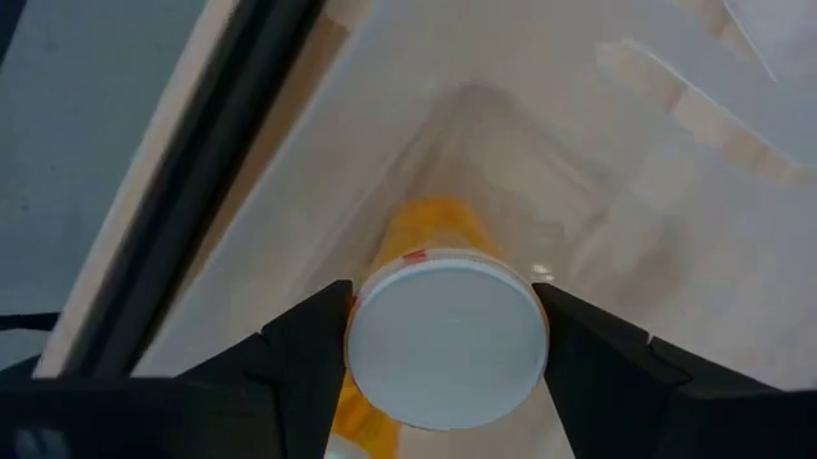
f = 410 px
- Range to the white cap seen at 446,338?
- 3.7 inches
